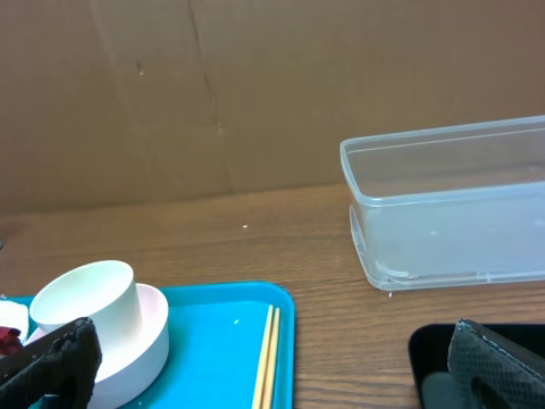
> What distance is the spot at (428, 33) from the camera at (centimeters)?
roughly 50.9 centimeters
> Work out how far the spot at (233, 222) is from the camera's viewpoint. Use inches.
roughly 22.0 inches
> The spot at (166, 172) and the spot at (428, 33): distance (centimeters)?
roughly 46.5 centimeters
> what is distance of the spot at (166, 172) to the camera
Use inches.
roughly 25.5 inches
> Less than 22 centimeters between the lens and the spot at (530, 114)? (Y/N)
N
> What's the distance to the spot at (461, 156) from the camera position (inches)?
roughly 18.5 inches
